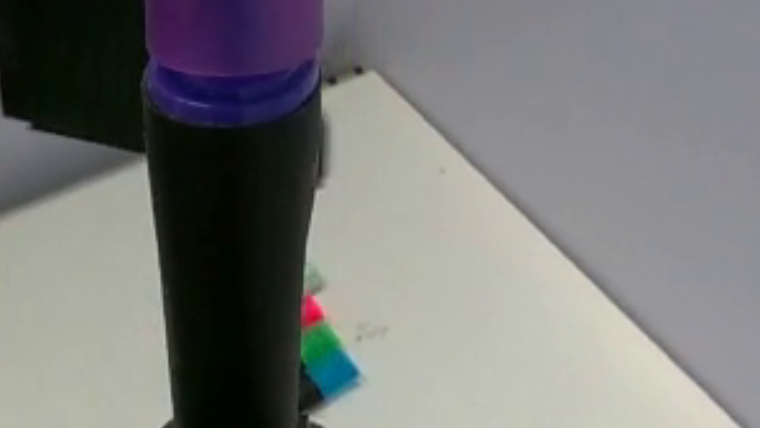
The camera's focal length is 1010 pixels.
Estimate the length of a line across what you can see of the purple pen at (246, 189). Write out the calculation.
True size ≈ 1.5 cm
Edges: (154, 189), (312, 189)
Size in the image = 312 - 154 = 158 px
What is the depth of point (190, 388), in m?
0.108
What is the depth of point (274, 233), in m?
0.094
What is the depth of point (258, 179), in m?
0.090
